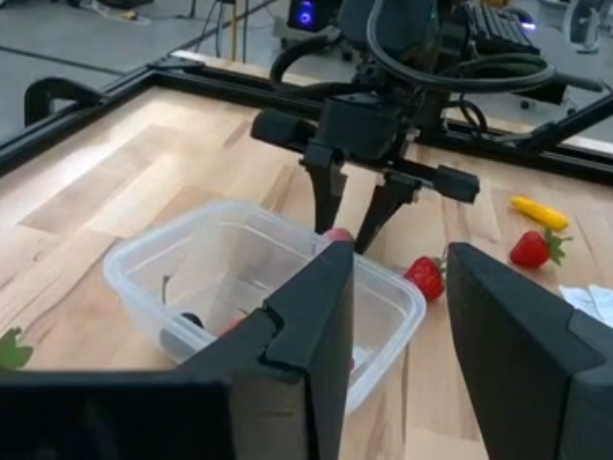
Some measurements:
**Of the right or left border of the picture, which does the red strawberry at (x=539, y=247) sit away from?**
Left

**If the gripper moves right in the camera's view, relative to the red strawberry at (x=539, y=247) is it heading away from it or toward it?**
Toward it

